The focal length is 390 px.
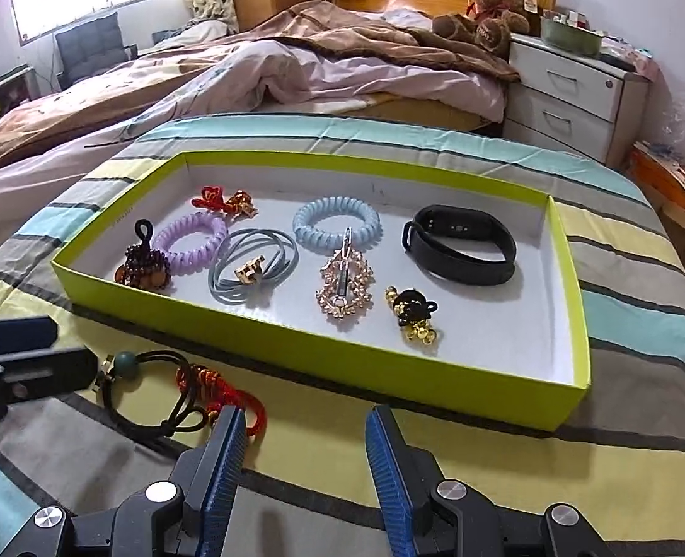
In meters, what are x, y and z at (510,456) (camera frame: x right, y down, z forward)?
(0.070, 0.069, 0.134)

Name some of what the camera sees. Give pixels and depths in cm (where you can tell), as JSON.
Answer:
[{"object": "crystal clip", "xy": [346, 277], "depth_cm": 20.4}, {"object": "black band", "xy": [460, 252]}, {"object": "lime-green box lid", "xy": [305, 351], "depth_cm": 15.0}, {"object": "red knotted cord", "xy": [210, 386]}]

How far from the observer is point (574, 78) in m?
0.89

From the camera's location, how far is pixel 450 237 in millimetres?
238

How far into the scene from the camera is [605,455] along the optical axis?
0.13 meters

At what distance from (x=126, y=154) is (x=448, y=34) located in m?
1.24

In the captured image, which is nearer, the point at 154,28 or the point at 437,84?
the point at 437,84

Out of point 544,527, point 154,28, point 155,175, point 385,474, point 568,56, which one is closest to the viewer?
point 544,527

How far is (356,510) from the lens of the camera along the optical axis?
4.78 inches

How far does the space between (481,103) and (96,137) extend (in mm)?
1021

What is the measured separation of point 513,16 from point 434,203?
127.1 centimetres

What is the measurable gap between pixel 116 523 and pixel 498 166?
14.10 inches

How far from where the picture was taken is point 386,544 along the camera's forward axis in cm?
11.1

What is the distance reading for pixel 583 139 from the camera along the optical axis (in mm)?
969

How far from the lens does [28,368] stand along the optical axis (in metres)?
0.10

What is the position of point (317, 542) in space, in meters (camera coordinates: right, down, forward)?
(-0.007, 0.091, 0.112)

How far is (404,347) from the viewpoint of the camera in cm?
17.5

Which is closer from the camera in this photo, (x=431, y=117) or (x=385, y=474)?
(x=385, y=474)
